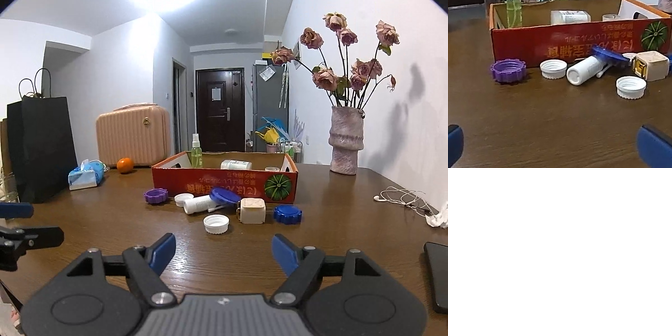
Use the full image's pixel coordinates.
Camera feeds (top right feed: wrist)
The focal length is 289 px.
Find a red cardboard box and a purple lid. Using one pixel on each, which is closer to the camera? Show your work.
Red cardboard box: at (580, 40), depth ≈ 47.6 cm
Purple lid: at (509, 71), depth ≈ 42.0 cm
Compare the depths: 42.0 < 47.6
Closer to the camera: purple lid
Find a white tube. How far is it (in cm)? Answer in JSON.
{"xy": [586, 70], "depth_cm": 41.4}
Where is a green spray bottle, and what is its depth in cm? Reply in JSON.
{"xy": [513, 9], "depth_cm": 61.7}
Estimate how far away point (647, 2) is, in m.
1.386
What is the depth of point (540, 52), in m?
0.470
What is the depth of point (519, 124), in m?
0.328
